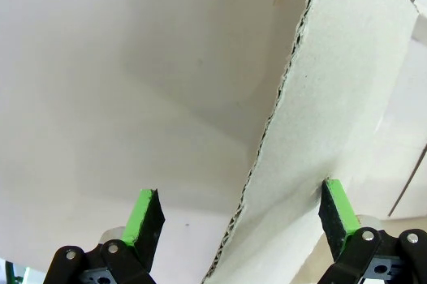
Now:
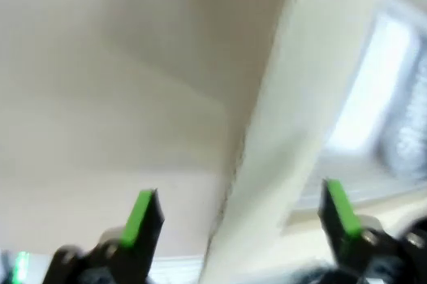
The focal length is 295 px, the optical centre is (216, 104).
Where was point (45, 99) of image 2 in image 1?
[65, 123]
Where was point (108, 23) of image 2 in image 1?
[137, 57]
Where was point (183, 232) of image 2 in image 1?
[192, 274]
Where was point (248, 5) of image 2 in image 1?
[285, 52]
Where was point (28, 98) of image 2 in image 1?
[49, 120]
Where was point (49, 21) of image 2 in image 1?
[78, 46]
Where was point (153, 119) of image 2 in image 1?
[174, 159]
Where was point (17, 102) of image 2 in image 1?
[37, 122]
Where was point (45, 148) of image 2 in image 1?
[61, 171]
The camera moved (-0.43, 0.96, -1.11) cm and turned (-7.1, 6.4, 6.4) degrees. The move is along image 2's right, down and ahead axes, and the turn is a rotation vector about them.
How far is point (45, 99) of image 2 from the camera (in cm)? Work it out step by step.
Match in image 1: (65, 123)
Lens distortion: too large to triangulate
Depth ≈ 23.9 cm
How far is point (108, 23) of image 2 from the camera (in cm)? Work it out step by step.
Match in image 1: (137, 57)
Lens distortion: too large to triangulate
Depth ≈ 22.9 cm
